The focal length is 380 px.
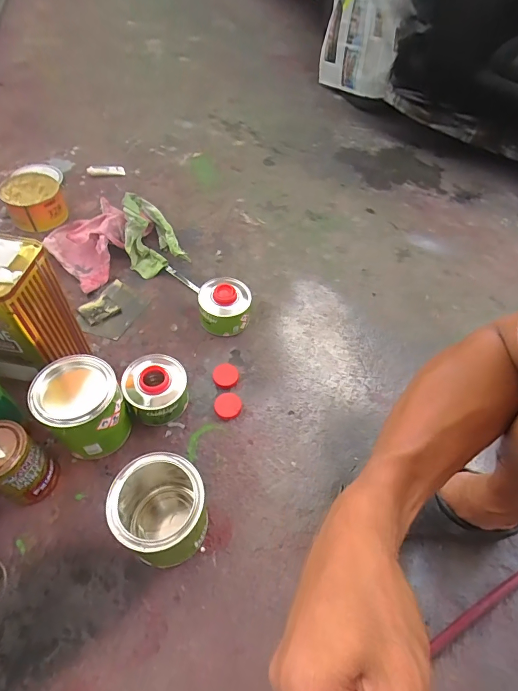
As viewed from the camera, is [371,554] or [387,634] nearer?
[387,634]

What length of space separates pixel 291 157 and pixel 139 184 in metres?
0.484

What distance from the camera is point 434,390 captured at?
1.006 feet

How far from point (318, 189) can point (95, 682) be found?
43.89 inches

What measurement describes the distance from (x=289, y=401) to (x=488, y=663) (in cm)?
43.2

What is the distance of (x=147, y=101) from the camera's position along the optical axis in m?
1.380

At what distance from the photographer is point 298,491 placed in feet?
1.900

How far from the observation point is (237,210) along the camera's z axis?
3.252ft

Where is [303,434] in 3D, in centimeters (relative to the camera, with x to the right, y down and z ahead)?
(7.5, 15.0, 63.2)

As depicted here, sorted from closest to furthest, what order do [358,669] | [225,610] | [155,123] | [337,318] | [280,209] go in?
[358,669], [225,610], [337,318], [280,209], [155,123]

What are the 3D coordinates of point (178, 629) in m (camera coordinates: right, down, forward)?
(-0.101, 0.356, 0.471)

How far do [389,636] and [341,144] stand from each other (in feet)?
4.463

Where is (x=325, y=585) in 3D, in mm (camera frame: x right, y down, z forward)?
(38, 136, 213)

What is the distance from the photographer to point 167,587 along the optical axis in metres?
0.494

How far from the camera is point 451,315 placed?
82.8 cm

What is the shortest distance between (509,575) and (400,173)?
108.4 cm

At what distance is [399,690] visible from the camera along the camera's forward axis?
17.6cm

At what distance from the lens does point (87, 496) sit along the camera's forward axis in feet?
1.821

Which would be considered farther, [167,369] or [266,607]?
[167,369]

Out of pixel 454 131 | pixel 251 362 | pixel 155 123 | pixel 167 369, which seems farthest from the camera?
pixel 155 123

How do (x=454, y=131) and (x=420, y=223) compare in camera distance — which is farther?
(x=454, y=131)

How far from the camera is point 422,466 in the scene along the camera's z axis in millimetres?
270

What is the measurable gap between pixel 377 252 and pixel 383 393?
0.404 metres
